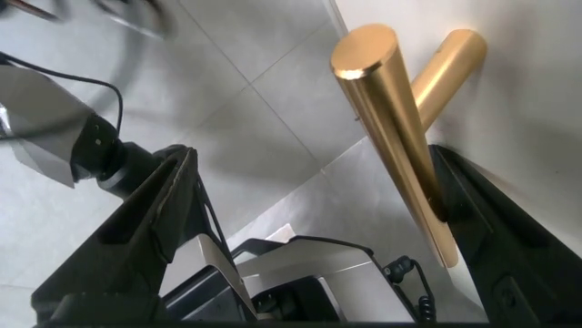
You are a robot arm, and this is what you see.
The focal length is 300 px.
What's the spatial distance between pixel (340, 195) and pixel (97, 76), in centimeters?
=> 61.5 centimeters
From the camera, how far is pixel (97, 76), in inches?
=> 20.8 inches
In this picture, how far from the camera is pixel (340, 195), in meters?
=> 0.820 meters
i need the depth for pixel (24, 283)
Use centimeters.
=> 74.6 centimeters
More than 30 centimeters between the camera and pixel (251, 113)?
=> yes
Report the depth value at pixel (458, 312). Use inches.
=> 22.5 inches
